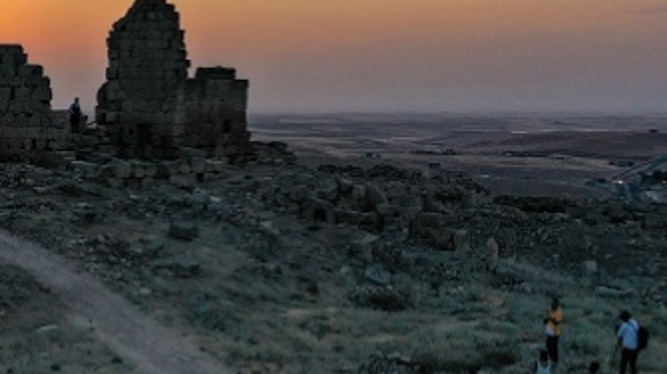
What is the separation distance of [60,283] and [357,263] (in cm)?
905

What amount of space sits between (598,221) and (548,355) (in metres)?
20.3

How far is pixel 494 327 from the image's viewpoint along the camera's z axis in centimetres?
2017

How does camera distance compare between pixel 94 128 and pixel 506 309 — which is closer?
pixel 506 309

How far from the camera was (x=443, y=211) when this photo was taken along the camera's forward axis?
32733 millimetres

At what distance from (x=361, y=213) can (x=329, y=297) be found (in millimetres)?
6679

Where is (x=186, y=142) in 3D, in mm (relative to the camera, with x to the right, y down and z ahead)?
(-6077, -1831, 35589)

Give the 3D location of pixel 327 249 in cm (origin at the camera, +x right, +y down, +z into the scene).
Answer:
(-24, 185, 2635)

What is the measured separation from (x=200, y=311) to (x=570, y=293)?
35.5 ft

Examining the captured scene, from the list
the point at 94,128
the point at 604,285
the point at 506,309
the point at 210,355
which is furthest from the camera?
the point at 94,128

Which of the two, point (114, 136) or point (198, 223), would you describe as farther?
point (114, 136)

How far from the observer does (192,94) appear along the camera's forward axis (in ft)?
117

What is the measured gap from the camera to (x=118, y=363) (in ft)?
53.3

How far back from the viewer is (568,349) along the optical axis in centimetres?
1899

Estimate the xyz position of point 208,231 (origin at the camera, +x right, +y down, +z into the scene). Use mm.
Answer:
(-3702, 1313, 25567)

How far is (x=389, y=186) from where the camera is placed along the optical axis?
35.9 meters

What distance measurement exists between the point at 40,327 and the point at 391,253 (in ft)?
38.4

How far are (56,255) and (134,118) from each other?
579 inches

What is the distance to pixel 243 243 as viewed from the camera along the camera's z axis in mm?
25081

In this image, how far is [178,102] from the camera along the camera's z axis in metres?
34.9

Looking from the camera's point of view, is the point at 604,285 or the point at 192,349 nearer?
the point at 192,349

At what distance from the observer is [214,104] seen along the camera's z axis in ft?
120

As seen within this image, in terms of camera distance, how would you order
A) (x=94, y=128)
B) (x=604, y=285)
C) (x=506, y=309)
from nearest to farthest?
1. (x=506, y=309)
2. (x=604, y=285)
3. (x=94, y=128)
